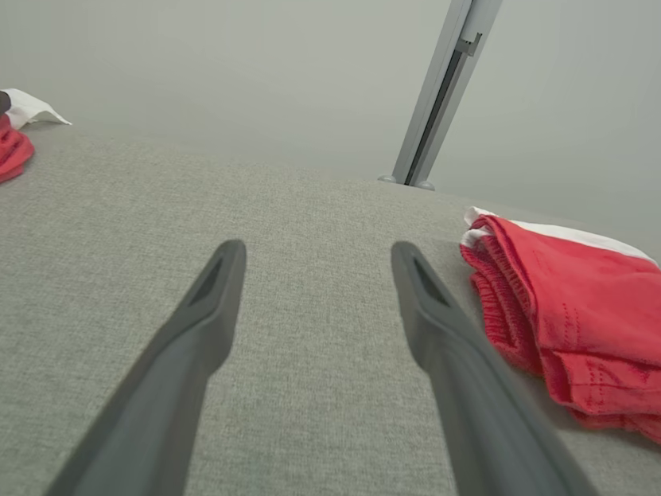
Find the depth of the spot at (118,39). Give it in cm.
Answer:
about 57.1 centimeters
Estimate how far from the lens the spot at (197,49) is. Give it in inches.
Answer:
about 23.0 inches
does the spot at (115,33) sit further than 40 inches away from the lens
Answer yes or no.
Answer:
no
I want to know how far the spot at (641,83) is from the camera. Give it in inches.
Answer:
about 24.1 inches
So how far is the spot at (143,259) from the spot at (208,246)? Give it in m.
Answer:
about 0.039 meters
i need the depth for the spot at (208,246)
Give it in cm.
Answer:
about 25.1 centimeters
